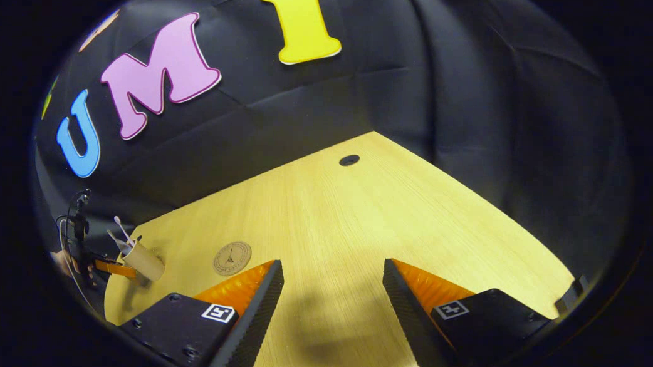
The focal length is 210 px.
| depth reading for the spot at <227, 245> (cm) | 35 |
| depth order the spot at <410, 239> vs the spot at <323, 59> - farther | spot at <323, 59> |
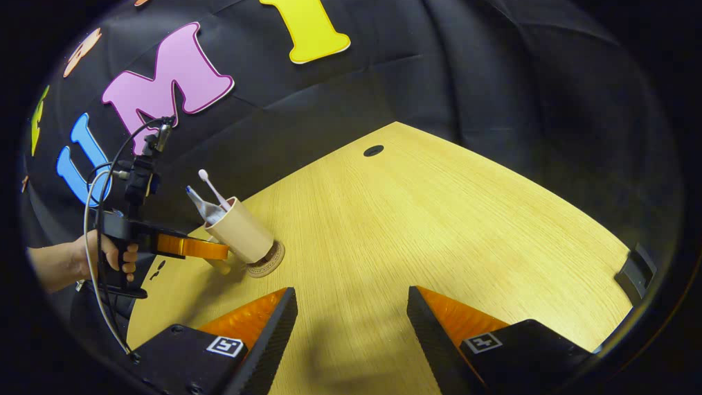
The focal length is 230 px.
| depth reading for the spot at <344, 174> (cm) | 50 |
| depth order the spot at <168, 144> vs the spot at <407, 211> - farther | spot at <168, 144> |
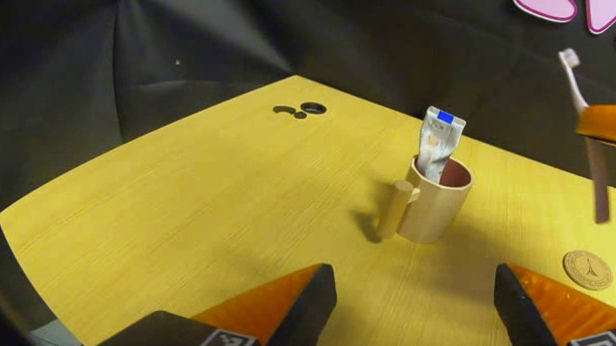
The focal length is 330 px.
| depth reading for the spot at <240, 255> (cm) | 33 |
